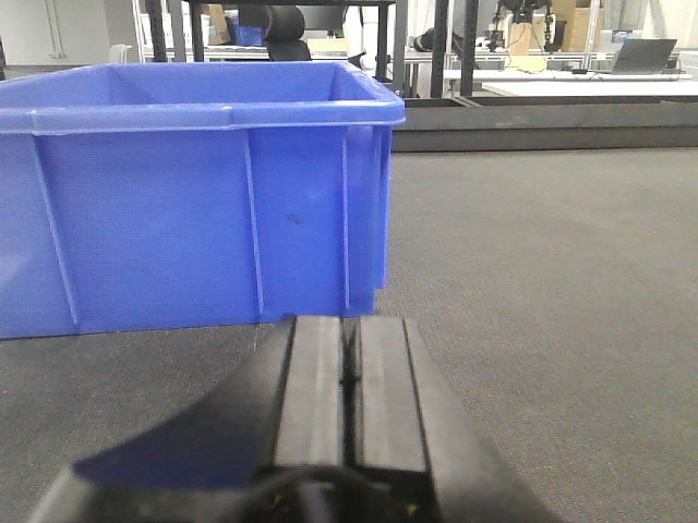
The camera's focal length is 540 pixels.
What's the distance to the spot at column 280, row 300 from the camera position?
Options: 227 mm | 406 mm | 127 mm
406 mm
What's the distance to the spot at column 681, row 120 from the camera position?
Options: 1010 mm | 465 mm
1010 mm
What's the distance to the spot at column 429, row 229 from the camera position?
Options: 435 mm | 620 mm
620 mm
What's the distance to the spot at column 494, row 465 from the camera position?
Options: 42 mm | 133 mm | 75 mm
75 mm
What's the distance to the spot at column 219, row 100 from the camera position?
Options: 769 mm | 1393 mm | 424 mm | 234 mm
769 mm
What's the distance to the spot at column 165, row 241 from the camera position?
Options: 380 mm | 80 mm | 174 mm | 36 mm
380 mm
